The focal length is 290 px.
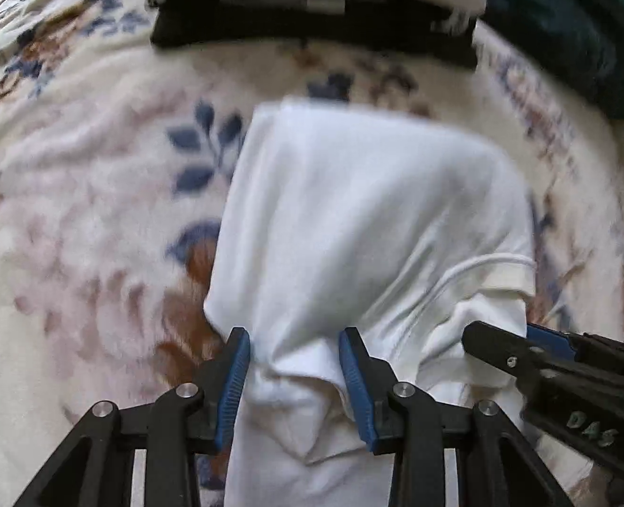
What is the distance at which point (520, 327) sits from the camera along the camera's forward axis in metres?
0.13

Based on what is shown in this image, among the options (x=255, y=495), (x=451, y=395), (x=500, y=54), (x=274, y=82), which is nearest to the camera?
(x=255, y=495)

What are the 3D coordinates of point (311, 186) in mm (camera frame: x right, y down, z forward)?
(0, -30, 125)

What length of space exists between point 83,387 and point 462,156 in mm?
242

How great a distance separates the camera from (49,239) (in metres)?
0.12

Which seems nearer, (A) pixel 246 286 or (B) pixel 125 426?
(B) pixel 125 426

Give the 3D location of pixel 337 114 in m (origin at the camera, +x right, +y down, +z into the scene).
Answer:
(0.014, -0.070, 0.134)

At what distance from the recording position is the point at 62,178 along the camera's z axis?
130mm

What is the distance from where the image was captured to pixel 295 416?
12.3 centimetres

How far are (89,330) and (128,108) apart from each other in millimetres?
151

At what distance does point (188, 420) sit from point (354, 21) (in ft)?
0.99

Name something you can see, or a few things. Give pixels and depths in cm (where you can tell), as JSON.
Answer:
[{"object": "white small shirt", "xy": [361, 220], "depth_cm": 12.0}, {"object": "floral blanket", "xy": [77, 198], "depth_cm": 13.2}, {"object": "dark green garment", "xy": [574, 32]}]

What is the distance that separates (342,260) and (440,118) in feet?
0.59

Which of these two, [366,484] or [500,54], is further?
[500,54]

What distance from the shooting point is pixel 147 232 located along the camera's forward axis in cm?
14.1

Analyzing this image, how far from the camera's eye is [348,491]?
132 mm

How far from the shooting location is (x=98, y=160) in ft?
0.46

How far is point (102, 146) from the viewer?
5.52 inches
